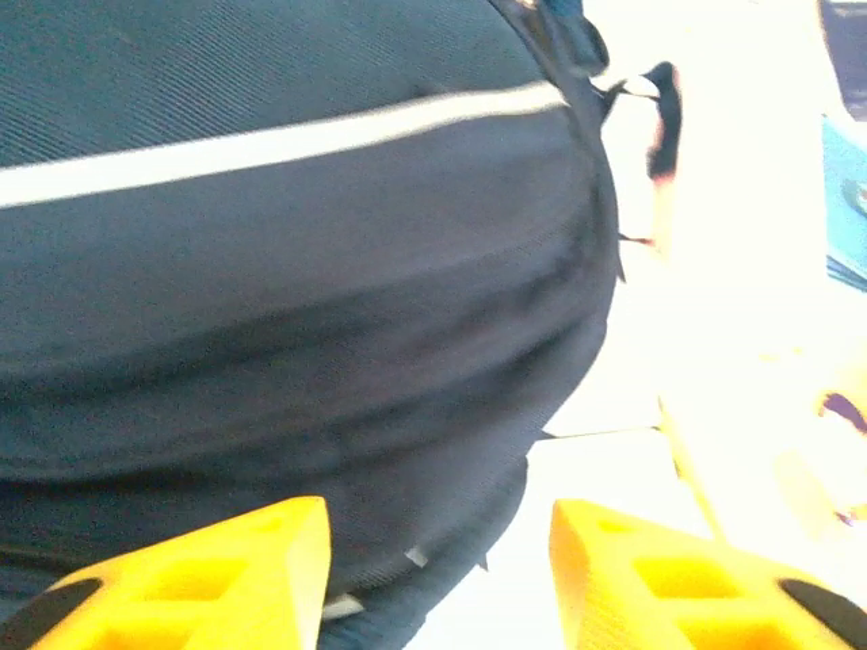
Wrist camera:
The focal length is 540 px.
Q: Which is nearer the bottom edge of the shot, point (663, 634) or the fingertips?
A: Point (663, 634).
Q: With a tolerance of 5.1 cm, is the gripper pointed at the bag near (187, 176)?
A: No.
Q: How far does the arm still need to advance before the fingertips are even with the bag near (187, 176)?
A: 2.7 in.
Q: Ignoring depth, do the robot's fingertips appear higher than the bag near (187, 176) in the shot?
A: No.
